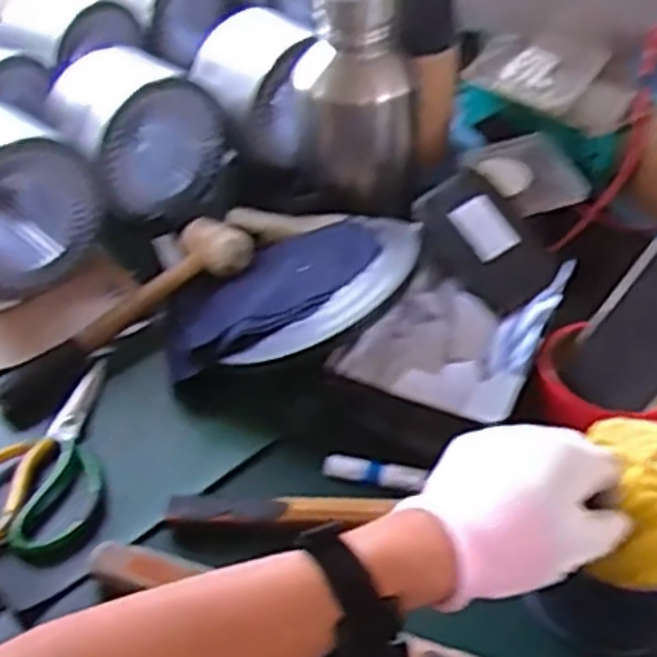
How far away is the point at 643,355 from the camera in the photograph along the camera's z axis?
0.667 metres

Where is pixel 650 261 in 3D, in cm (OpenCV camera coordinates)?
(24.4, -5.1, 68.6)

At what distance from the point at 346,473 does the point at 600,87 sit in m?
0.524

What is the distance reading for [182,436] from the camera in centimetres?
70.4

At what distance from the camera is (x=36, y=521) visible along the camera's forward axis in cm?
63.8

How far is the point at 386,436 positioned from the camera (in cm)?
67.4

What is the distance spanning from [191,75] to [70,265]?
24.1cm

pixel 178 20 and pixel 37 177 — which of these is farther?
pixel 178 20

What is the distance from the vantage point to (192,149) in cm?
92.2

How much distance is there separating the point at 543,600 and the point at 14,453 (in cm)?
39.7

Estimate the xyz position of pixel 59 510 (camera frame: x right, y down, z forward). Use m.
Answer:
(-0.195, 0.132, 0.645)

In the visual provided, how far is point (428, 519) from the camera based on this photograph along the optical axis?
480 mm

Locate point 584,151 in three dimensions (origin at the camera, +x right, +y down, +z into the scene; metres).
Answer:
(0.261, -0.181, 0.911)

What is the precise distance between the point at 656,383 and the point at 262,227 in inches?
15.25

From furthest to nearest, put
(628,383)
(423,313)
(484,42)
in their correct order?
1. (484,42)
2. (423,313)
3. (628,383)

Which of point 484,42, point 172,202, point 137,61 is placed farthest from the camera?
point 484,42

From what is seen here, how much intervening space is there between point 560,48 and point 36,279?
0.604 meters

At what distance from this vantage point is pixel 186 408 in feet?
2.370

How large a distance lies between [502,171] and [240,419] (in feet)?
1.250

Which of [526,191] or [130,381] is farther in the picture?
[526,191]

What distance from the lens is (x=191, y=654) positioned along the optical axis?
0.414 metres

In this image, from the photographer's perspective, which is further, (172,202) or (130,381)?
(172,202)

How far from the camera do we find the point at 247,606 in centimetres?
42.5
